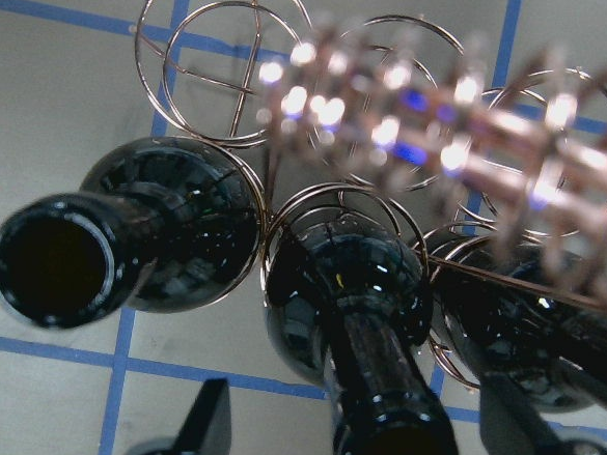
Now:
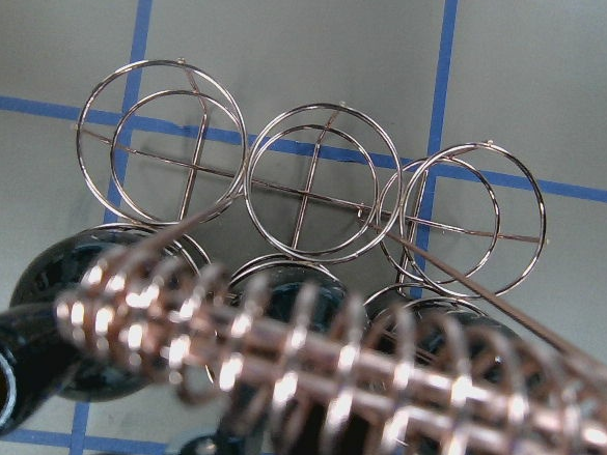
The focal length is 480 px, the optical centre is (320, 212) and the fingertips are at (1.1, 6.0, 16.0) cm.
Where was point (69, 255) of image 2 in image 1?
[130, 160]
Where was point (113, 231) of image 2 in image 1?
[172, 139]
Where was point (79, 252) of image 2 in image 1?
[141, 157]
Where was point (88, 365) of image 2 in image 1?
[160, 268]
